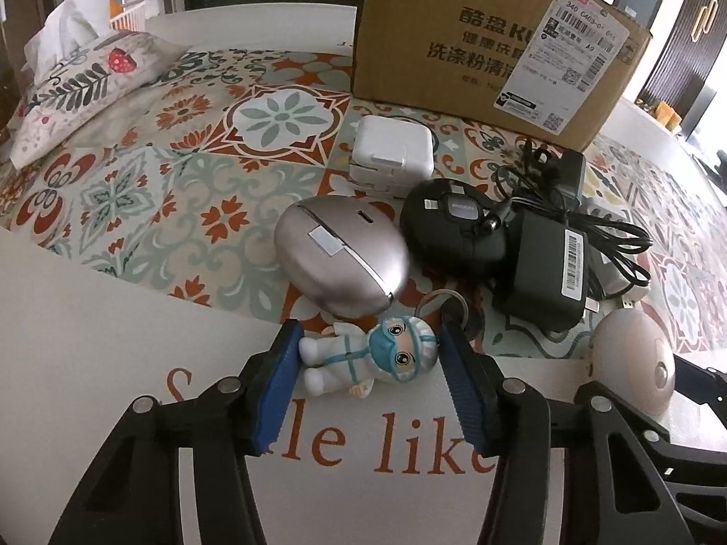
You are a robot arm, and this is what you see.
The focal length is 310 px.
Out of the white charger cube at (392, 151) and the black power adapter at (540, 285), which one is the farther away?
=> white charger cube
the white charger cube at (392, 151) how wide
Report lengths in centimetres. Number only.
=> 4.4
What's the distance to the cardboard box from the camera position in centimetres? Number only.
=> 17.0
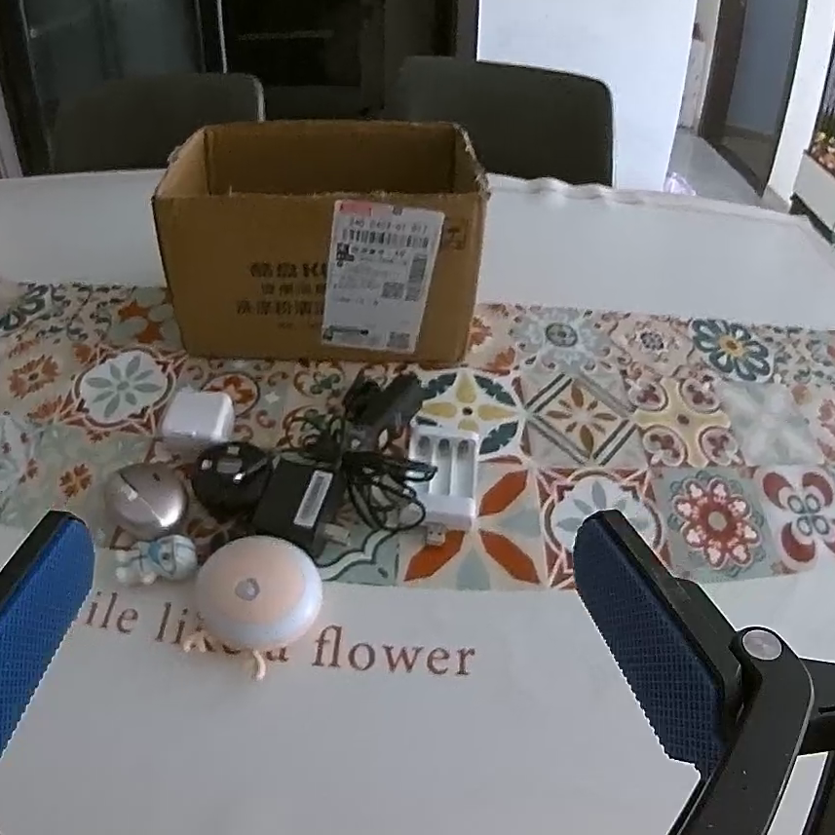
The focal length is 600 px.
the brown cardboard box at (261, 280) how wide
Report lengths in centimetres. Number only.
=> 23.2
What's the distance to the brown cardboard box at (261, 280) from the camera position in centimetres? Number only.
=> 44.1
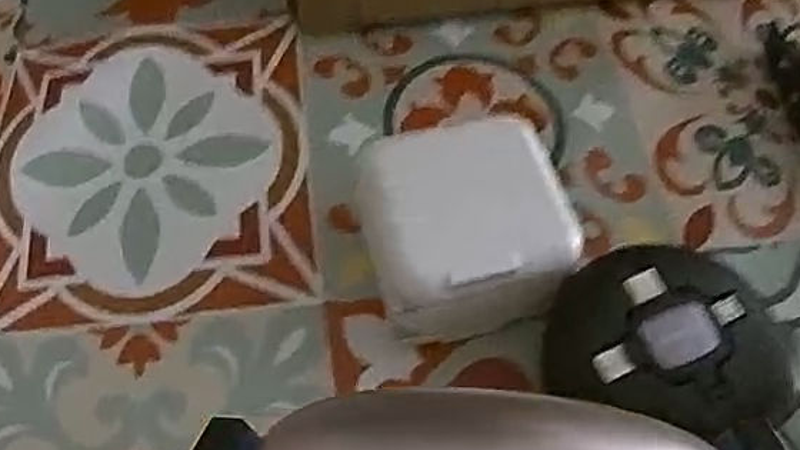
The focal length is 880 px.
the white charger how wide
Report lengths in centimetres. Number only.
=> 4.6
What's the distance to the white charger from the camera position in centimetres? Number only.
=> 19.5
